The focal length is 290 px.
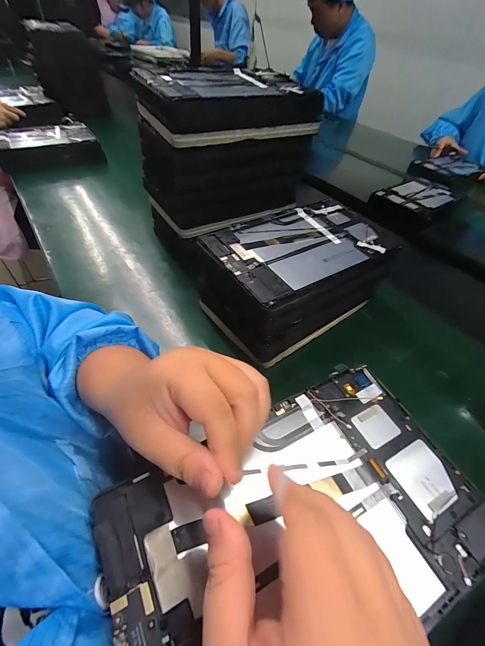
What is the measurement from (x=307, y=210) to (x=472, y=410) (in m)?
0.347

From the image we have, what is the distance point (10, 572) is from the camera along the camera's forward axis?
0.495 feet

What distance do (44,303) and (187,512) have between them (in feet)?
0.763

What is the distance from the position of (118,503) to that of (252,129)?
1.530 ft

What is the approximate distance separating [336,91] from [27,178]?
1.576m

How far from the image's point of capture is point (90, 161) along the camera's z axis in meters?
0.809

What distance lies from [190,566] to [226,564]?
0.071 meters

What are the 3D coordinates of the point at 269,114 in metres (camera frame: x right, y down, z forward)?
(0.038, -0.298, 0.415)

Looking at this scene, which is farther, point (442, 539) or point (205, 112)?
point (205, 112)

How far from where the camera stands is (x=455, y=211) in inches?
32.60

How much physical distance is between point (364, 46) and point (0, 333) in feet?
6.589

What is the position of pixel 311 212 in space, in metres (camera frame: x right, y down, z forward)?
(0.106, -0.169, 0.443)

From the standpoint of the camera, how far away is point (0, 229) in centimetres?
101.7

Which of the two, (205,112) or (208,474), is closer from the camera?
(208,474)

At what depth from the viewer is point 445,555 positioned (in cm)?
18.1

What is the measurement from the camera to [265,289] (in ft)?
1.020

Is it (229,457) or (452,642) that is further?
(452,642)

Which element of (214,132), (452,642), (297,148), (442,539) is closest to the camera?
(442,539)

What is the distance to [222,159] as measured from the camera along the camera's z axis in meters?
0.427

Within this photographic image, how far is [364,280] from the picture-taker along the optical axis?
15.75 inches

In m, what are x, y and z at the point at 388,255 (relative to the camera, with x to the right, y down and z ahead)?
(0.196, -0.091, 0.391)

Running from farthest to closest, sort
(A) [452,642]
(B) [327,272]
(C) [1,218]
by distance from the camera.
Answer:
(C) [1,218]
(B) [327,272]
(A) [452,642]

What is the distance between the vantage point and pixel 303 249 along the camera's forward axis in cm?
37.7
